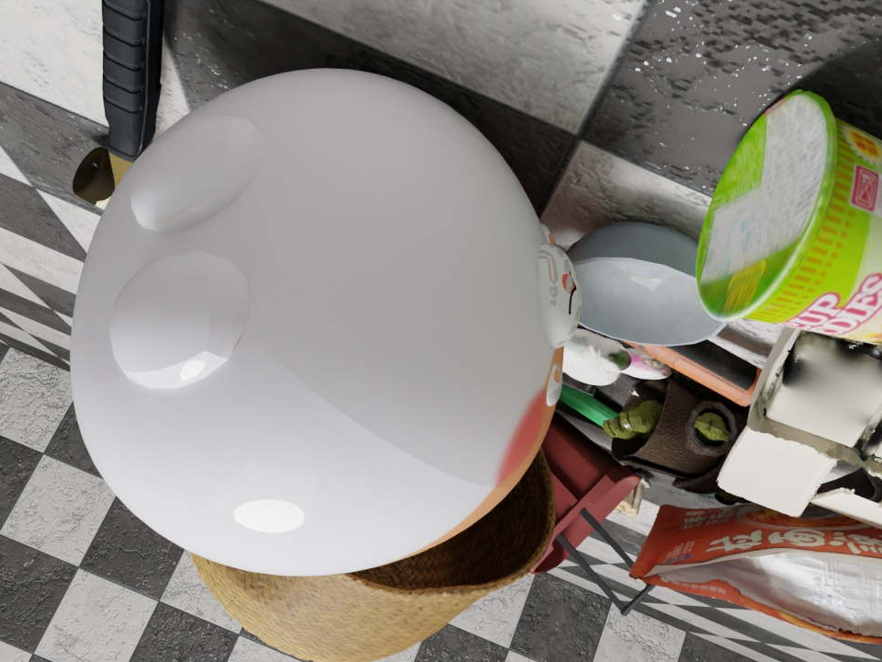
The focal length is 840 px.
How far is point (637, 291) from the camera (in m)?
0.487
